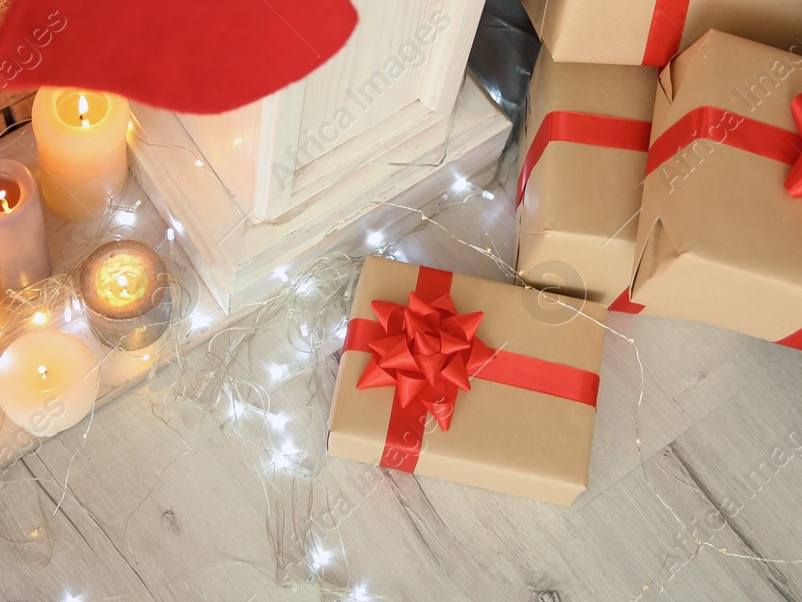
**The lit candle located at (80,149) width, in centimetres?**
I'd estimate 6.4 centimetres.

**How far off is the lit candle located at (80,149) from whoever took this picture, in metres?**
Roughly 1.130 metres.

